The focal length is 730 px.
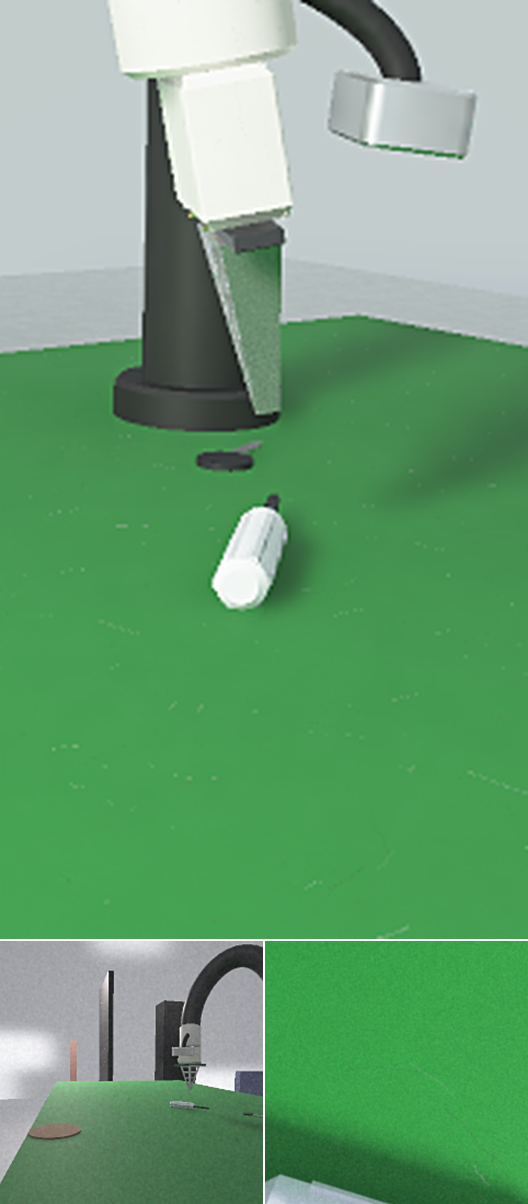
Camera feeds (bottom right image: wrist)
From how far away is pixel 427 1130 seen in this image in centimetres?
16.0

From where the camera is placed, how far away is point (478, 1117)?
0.524ft

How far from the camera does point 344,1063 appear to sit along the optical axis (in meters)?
0.159

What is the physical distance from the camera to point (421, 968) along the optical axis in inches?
6.22

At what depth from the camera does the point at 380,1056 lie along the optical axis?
0.521 feet

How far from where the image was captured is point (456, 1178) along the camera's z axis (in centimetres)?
16.0

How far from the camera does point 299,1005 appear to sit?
0.158 m
